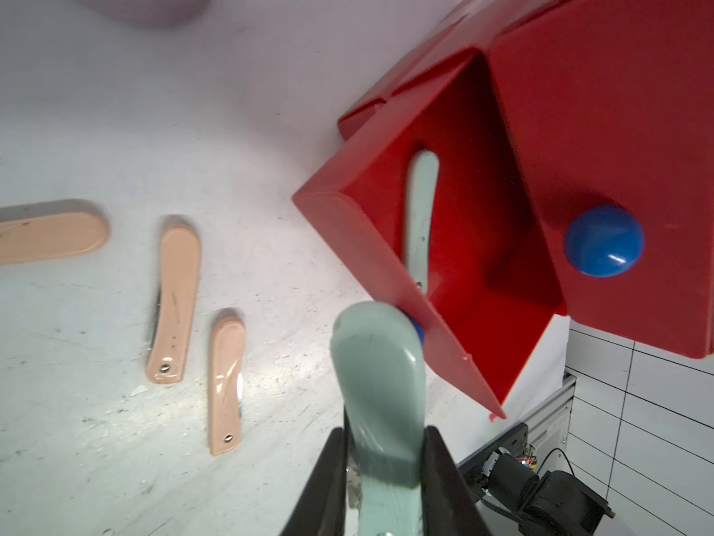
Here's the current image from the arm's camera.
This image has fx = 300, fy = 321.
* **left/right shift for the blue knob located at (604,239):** right 10 centimetres
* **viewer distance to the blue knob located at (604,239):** 13 centimetres
